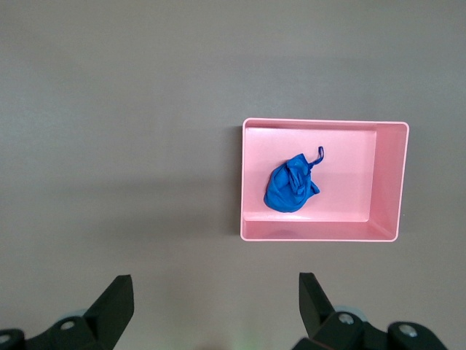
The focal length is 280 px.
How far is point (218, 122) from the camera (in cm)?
62.3
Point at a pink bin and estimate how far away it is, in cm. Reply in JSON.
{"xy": [358, 178], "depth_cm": 64.8}
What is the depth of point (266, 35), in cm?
59.7
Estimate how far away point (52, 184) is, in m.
0.638
